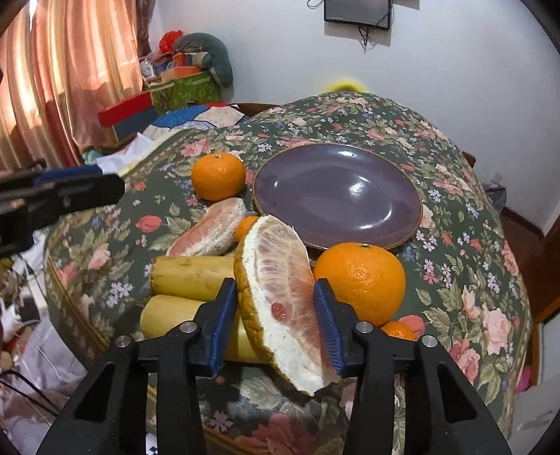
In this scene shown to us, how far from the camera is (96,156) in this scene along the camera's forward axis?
1.111 m

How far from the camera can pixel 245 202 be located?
247mm

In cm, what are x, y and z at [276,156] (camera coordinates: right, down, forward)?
(-0.4, -9.4, 28.7)

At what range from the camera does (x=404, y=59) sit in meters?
0.909

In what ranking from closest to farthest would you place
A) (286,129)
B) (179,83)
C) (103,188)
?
(103,188) → (286,129) → (179,83)

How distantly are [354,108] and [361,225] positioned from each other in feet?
1.402

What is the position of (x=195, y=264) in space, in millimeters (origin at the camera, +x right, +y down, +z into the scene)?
(-58, 25, 145)

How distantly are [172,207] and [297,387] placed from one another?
0.710 ft

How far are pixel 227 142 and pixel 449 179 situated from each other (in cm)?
38.7

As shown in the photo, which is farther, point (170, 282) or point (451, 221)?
point (451, 221)

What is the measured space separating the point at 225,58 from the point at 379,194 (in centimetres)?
166.7

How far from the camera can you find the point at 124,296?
14.8 cm

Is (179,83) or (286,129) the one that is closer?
(286,129)

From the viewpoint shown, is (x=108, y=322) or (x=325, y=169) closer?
(x=108, y=322)

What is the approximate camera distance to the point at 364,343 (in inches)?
2.67

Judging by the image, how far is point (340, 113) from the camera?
0.475 m

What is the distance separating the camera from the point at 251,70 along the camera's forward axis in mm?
1360

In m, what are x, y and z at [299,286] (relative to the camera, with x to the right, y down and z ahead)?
(0.011, 0.032, 0.118)

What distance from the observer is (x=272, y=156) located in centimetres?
28.5

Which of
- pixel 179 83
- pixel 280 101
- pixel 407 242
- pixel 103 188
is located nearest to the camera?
pixel 103 188

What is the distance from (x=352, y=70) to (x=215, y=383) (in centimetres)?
156.4

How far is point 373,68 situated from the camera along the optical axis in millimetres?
1041

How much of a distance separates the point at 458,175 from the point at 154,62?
2062mm
